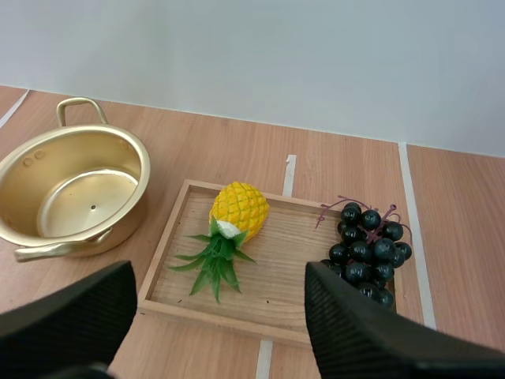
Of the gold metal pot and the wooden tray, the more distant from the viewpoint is the gold metal pot.
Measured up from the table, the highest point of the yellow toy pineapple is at 70 millimetres.
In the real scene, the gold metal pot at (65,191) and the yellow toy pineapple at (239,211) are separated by 240 millimetres, point to point.
